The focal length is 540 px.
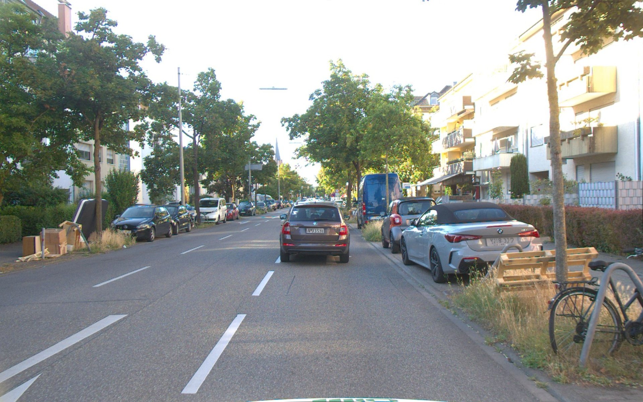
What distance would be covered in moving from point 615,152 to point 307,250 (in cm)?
2036

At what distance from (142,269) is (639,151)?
22.0m

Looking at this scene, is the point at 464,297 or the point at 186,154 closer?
the point at 464,297

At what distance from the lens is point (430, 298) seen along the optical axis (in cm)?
866

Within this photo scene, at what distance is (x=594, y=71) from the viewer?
25984 millimetres

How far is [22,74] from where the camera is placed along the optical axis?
16639mm

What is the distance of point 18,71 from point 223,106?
21372mm

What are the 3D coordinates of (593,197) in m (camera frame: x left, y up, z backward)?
(-7.82, 0.00, -15.84)

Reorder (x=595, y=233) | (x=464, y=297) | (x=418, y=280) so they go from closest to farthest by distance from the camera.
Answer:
(x=464, y=297) < (x=418, y=280) < (x=595, y=233)

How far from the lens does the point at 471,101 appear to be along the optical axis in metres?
44.7

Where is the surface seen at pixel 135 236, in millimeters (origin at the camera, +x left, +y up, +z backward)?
(7833, -1486, -22120)

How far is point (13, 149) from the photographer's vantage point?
17.7 m

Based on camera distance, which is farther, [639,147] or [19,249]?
[639,147]

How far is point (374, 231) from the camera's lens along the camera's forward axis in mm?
20820

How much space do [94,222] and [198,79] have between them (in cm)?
1656

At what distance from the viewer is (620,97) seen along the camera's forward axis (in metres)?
25.8

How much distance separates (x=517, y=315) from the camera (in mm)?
6400

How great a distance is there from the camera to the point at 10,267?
14.5 metres

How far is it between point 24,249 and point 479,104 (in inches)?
1500

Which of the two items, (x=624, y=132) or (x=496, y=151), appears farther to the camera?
(x=496, y=151)

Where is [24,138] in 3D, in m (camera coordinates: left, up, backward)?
(10.29, 1.94, -18.42)

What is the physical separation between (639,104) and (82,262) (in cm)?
2349

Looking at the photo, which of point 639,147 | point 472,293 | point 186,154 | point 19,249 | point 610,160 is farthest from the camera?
point 186,154
